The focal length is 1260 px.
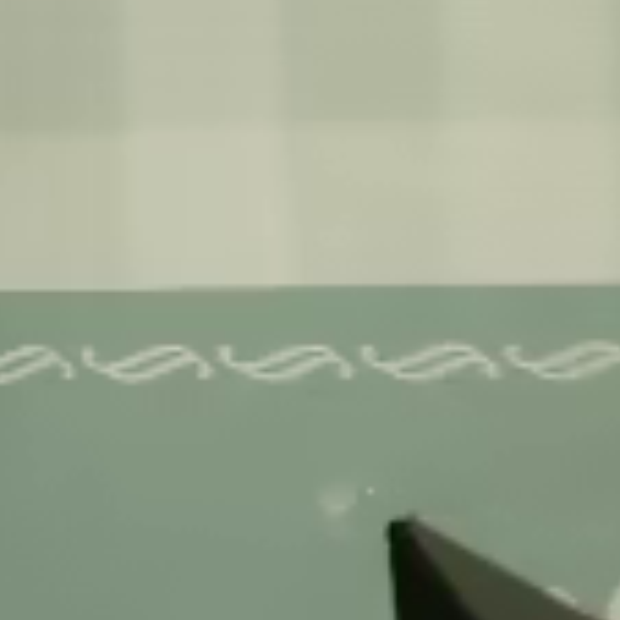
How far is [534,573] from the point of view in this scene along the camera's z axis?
1.064 ft

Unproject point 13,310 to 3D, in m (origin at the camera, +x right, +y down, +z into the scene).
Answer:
(-0.075, 0.000, 0.315)

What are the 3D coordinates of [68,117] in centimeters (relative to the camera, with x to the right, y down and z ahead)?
(-6.1, -4.9, 31.3)

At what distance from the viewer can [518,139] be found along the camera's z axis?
12.49 inches

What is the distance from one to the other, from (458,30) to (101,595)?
168 mm

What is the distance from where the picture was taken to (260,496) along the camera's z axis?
0.321 meters

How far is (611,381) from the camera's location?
0.322m

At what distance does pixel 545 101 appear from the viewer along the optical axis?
317 mm

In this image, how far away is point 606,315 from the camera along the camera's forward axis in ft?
1.053

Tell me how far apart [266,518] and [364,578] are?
1.14 inches

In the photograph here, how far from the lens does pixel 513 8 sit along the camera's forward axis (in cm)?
31.5

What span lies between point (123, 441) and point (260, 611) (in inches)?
2.20

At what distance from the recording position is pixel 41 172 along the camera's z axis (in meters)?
0.314

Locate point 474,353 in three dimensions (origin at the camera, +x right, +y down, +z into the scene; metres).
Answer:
(0.040, 0.011, 0.320)

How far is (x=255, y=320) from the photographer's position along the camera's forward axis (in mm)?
318

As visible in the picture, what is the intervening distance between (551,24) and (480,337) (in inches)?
3.07

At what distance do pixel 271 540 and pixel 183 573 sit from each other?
0.024 metres

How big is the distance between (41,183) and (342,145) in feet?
0.251
